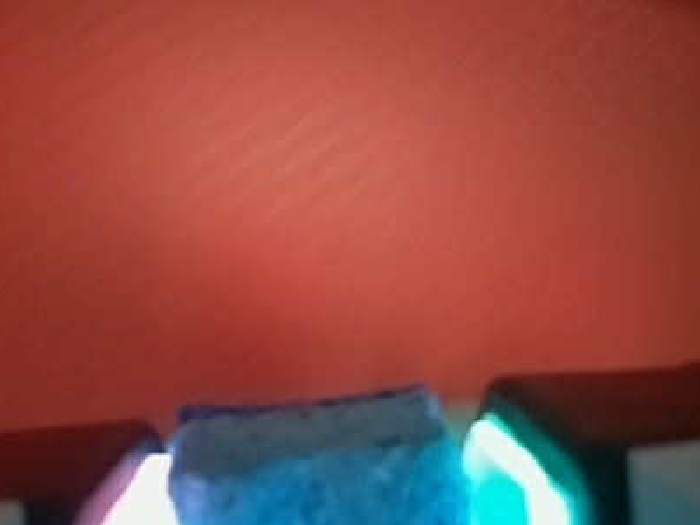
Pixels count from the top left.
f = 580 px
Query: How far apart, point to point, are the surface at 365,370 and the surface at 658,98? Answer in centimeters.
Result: Close to 12.6 cm.
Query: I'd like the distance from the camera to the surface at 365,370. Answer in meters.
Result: I'd estimate 0.171 m.
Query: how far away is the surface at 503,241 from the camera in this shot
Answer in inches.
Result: Its depth is about 6.9 in.
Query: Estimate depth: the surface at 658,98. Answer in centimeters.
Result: Around 18.1 cm.
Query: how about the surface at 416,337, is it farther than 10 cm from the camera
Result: yes
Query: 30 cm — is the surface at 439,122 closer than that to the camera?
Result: yes
